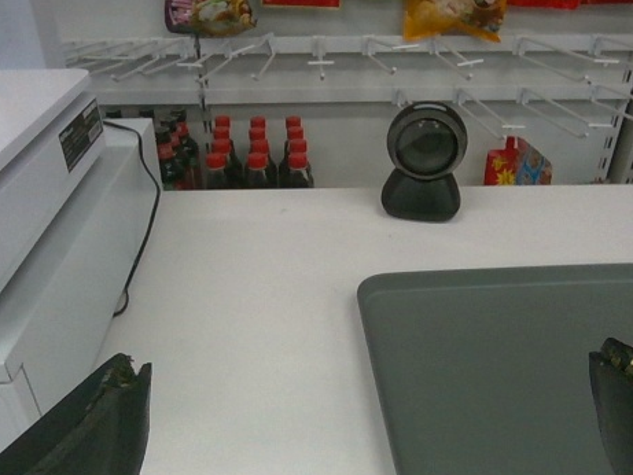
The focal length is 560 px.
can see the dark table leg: No.
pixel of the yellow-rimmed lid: Not in this picture.
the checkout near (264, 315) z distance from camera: 20.0 in.
